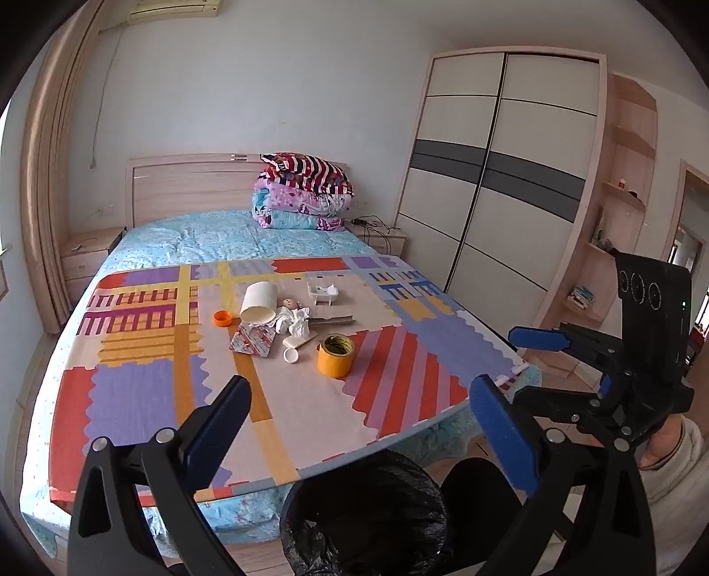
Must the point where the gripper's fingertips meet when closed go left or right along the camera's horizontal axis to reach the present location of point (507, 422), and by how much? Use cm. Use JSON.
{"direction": "right", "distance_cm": 4.9}

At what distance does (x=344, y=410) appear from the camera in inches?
12.41

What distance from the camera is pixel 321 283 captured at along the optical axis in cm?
56.7

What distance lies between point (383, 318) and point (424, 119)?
96.56 inches

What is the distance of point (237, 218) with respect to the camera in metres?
1.734

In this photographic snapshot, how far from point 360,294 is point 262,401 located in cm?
32.0

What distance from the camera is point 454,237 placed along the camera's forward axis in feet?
6.922

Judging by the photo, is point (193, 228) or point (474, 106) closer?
point (193, 228)

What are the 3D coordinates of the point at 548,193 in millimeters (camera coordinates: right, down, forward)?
(1237, -729, 1386)

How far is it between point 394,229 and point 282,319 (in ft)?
7.275

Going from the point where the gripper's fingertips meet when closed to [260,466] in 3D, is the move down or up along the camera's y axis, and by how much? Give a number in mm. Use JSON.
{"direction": "down", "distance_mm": 129}

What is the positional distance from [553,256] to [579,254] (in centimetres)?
21.7

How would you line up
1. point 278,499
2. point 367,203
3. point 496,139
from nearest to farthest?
point 278,499
point 496,139
point 367,203

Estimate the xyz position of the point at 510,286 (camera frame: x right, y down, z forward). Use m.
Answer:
(1.065, -0.121, 1.755)

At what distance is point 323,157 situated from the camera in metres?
1.988

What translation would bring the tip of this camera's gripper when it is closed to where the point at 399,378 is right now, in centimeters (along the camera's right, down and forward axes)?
(5.4, 7.4, 25.3)

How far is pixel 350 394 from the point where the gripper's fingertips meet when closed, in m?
0.225

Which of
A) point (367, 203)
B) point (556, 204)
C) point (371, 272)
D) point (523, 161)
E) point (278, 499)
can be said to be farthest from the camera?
point (367, 203)

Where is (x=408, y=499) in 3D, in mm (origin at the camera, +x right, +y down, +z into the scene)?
(77, 328, 366)

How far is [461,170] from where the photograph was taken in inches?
75.62

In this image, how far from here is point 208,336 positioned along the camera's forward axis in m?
0.358

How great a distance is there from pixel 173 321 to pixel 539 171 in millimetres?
2056

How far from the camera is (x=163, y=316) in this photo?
360mm

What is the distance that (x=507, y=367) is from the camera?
1.478 ft

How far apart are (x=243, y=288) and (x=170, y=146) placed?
1777 millimetres

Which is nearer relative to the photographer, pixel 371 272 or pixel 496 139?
pixel 371 272
